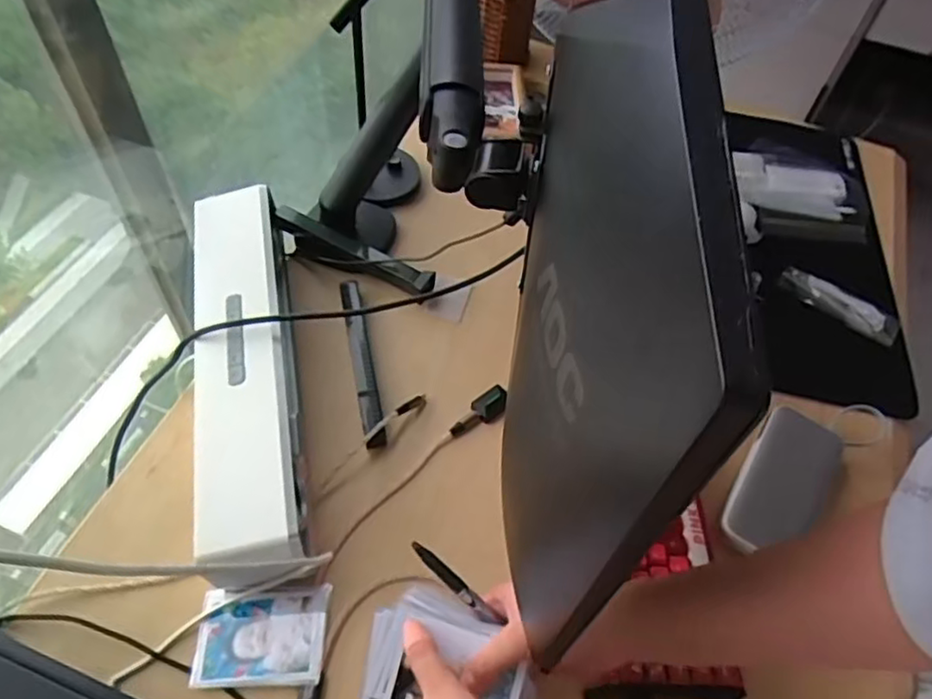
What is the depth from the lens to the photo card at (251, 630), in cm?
51.4
